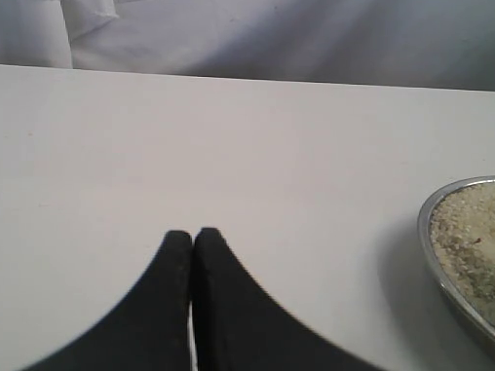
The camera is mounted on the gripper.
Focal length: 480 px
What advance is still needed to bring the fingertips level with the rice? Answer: Close to 0.222m.
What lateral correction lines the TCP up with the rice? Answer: Close to 0.207m right.
